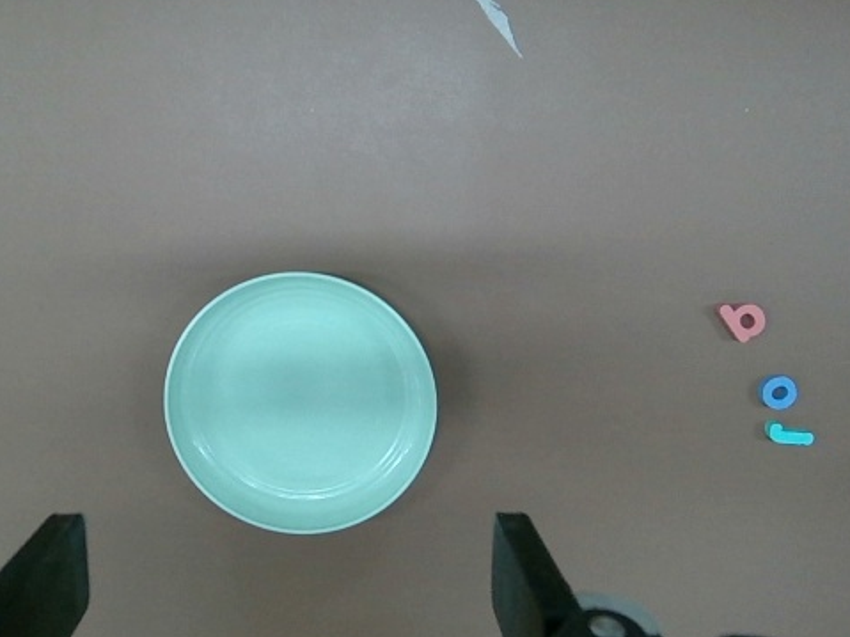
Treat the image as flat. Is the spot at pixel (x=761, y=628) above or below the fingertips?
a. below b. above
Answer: a. below
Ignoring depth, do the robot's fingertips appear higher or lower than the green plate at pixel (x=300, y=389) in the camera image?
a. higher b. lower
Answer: b. lower
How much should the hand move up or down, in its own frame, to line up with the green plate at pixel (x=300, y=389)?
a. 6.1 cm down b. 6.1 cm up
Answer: a. 6.1 cm down
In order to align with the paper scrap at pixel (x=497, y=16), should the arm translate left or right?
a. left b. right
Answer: b. right
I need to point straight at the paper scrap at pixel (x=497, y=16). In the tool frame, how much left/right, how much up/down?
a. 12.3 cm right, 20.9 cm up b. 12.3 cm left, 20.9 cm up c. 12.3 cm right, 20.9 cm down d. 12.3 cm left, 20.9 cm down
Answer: a. 12.3 cm right, 20.9 cm up
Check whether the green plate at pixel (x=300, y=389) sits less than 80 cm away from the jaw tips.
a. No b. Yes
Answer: b. Yes
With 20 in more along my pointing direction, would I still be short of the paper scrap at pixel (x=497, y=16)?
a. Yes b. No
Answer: b. No
